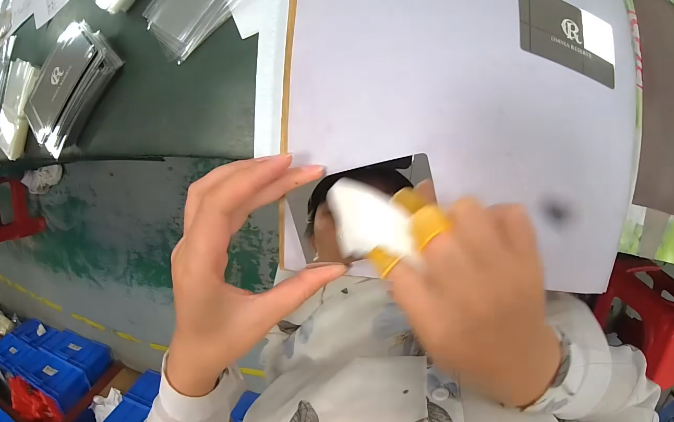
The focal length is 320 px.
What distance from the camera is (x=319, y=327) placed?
0.323 m

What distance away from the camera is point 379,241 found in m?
0.162

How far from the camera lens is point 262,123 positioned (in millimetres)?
198

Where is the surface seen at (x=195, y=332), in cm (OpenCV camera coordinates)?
(-8.4, 7.0, 16.5)

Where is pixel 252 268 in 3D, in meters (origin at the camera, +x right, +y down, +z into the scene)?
(-0.075, 0.051, 0.277)

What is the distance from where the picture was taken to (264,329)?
17.9cm

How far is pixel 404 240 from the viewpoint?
0.155 meters

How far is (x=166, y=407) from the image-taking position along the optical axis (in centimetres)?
19.0

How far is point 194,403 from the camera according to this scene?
19.1 cm

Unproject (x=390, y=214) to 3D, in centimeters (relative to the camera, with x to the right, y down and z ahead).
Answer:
(2.7, 0.1, 16.4)

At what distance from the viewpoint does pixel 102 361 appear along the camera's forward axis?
111.1 centimetres

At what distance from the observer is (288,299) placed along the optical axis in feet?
0.592
